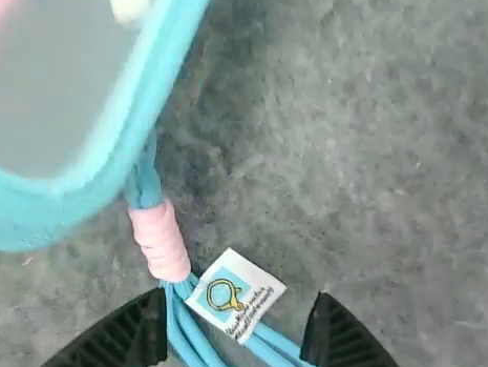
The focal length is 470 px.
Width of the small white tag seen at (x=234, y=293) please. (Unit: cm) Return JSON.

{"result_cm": 2.9}

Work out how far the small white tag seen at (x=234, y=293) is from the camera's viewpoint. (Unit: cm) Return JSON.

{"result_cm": 18.7}

